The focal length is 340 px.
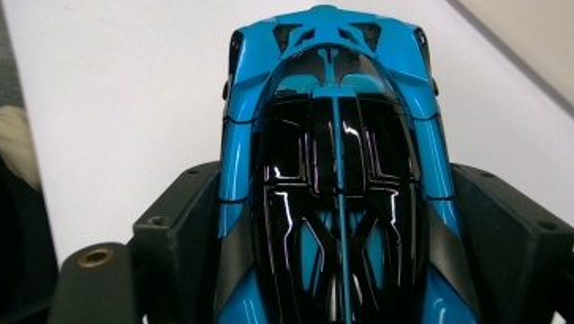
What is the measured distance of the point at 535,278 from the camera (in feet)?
0.200

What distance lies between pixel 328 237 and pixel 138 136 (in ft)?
0.576

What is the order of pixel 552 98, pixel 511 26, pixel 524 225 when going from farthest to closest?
pixel 511 26 → pixel 552 98 → pixel 524 225

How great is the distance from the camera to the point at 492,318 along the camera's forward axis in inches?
2.69

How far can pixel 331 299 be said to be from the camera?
73 mm

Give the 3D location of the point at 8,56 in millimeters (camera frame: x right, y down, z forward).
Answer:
(-960, -367, 1213)

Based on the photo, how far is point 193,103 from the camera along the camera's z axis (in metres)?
0.227

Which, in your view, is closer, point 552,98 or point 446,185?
point 446,185

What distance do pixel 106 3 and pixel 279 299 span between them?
0.302m

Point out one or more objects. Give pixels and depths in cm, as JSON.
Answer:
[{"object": "glossy toy car", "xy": [332, 190], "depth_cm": 8.0}]

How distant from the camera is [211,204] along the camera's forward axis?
8.2 centimetres

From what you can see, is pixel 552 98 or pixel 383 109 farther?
pixel 552 98

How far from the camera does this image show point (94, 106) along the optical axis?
0.231m

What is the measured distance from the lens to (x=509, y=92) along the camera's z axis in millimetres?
212

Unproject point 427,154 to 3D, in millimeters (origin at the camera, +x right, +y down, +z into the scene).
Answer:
(36, -2, 85)

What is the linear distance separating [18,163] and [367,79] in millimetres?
367

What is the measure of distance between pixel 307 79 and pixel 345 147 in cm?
2.3

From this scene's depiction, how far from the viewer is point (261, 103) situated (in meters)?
0.093
